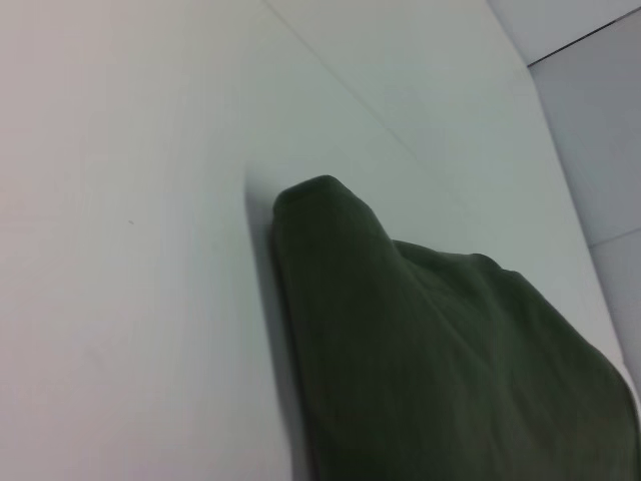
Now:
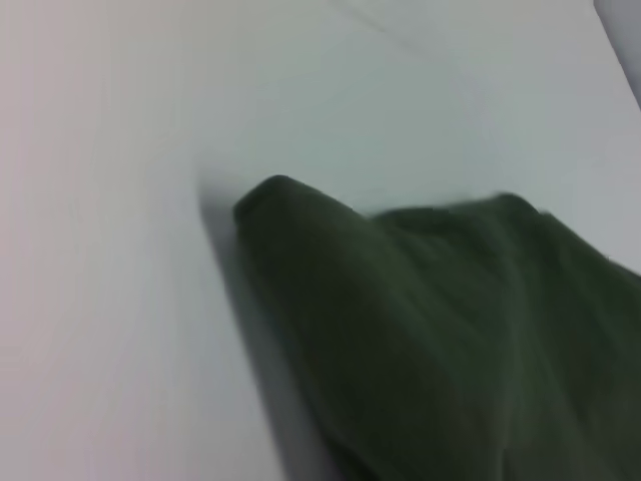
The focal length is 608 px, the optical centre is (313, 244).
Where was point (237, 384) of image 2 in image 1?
[244, 400]
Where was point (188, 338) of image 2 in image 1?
[209, 343]
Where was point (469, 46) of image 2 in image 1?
[464, 177]
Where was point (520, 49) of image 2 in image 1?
[503, 193]
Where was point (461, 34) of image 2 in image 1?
[458, 165]
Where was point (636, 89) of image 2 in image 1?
[595, 258]
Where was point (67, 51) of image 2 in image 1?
[154, 71]
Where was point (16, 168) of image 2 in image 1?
[96, 150]
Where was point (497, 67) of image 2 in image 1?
[484, 201]
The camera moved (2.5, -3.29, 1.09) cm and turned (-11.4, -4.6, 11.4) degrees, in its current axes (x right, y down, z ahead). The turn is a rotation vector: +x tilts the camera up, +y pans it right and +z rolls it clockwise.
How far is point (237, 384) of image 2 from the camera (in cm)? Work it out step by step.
In image 1: (244, 400)
Lens distortion: small
Corrected for the turn = (244, 400) rotated by (11.4, 4.6, -11.4) degrees = (314, 281)
Disparity in y = 281 - 384 = -103 px
Pixels from centre = 281 - 244 = 37 px
Depth = (focal length × move down - pixels from centre × move ahead) / disparity = (608 × (-3.29) - 37 × 1.09) / (-103) = (-2000.32 - 40.33) / (-103) = -2040.65 / (-103) = 19.8 cm
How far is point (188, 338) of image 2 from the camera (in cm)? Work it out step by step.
In image 1: (209, 343)
Lens distortion: small
Corrected for the turn = (209, 343) rotated by (11.4, 4.6, -11.4) degrees = (269, 235)
Disparity in y = 235 - 338 = -103 px
Pixels from centre = 235 - 244 = -9 px
Depth = (focal length × move down - pixels from centre × move ahead) / disparity = (608 × (-3.29) - (-9) × 1.09) / (-103) = (-2000.32 - (-9.81)) / (-103) = -1990.51 / (-103) = 19.3 cm
